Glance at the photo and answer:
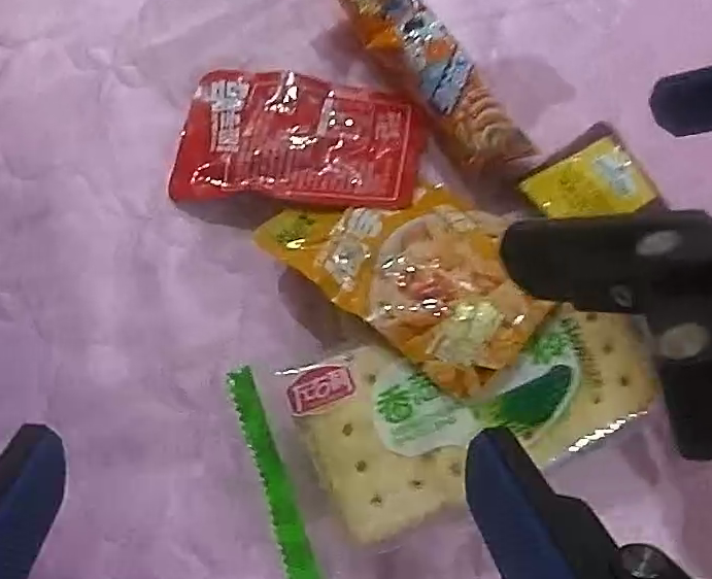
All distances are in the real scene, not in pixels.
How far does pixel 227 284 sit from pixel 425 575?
11.5 centimetres

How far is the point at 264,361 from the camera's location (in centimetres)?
20.0

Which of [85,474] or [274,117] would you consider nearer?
[85,474]

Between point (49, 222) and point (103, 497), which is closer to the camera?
point (103, 497)

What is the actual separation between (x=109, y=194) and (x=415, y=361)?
0.127m

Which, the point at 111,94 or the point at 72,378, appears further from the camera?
the point at 111,94

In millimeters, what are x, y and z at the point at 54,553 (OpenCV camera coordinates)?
(-96, 90, 178)

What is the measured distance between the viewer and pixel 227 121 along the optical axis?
22.1cm

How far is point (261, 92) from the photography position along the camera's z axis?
0.224m

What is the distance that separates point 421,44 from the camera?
21.6cm

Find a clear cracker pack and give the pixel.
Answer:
[396,447]

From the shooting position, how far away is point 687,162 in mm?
229

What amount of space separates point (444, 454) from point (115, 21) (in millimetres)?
215

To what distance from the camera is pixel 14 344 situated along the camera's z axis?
19.8 cm

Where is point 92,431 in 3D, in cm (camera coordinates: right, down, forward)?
(-8.5, 4.8, 19.1)

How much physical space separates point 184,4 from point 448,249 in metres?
0.158

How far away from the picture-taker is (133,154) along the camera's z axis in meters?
0.220

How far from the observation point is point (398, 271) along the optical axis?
17.9cm
